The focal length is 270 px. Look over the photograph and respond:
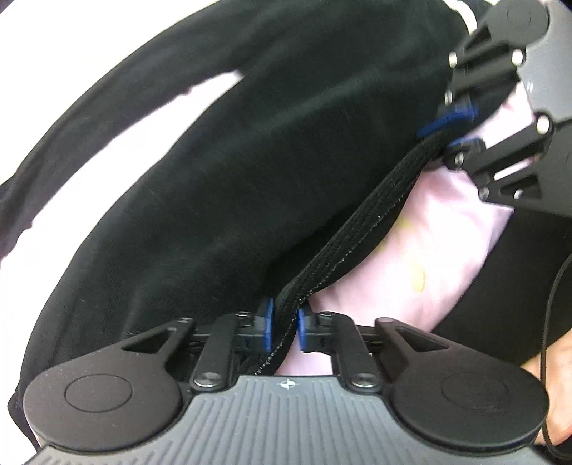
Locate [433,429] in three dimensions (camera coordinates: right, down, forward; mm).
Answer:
(31, 40, 40)

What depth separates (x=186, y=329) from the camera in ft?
0.291

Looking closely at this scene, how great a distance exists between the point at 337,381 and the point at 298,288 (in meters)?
0.078

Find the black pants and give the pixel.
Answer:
[222, 172]

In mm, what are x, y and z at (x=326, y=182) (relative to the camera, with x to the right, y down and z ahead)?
(30, -45, 199)

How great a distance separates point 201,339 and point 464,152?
19.3cm

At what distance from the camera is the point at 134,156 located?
253 mm

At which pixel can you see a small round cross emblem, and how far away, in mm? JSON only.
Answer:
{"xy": [287, 385], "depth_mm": 61}

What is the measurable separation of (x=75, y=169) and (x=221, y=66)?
0.235m

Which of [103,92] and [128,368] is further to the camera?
[103,92]

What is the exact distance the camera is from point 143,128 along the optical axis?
257 mm

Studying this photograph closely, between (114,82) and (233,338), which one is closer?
(233,338)

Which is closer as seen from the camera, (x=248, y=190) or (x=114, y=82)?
(x=248, y=190)

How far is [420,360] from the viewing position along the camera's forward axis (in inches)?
2.58

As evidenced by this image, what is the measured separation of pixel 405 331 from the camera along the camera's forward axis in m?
0.088

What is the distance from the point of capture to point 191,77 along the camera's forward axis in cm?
24.7

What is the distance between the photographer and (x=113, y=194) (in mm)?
244

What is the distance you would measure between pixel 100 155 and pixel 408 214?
34.9 cm

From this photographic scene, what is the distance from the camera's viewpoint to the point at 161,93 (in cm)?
25.1
